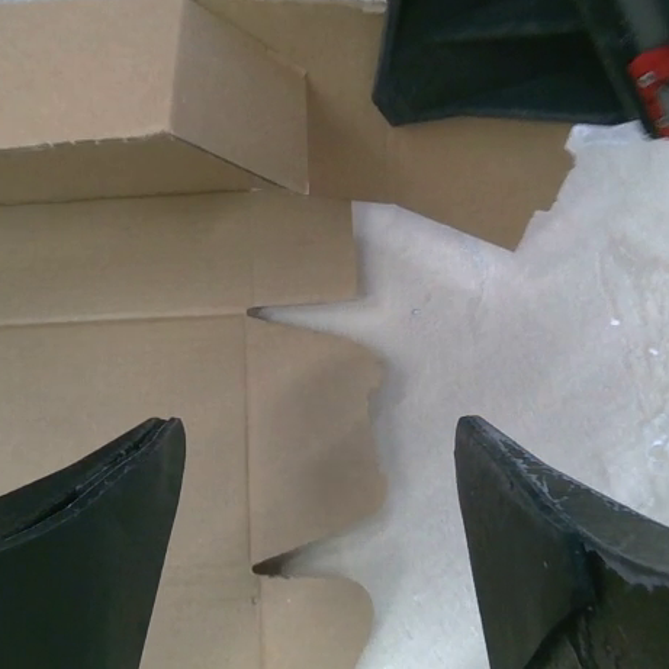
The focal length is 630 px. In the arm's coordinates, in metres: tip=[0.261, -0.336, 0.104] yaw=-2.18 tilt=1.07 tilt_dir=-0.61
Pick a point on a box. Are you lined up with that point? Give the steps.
Box: at (47, 179)
Spot straight below the gripper: (324, 448)
Error right in the image ≈ -0.103 m
Error up in the image ≈ 0.095 m
Image right, in the arm's axes = (cos(yaw), sin(yaw)) = (cos(-2.18), sin(-2.18)) = (-0.572, -0.820)
Image up, in the arm's axes = (-sin(yaw), cos(yaw)) = (0.820, -0.572)
Move = error right × image right + error up × image up = -0.103 × (-0.572, -0.820) + 0.095 × (0.820, -0.572) = (0.137, 0.030) m
Target = tip + move = (0.261, -0.336) + (0.137, 0.030) = (0.398, -0.306) m
Length of the move = √(0.137² + 0.030²) = 0.140 m
Lined up (within 0.02 m)? 0.140 ≥ 0.02, so no
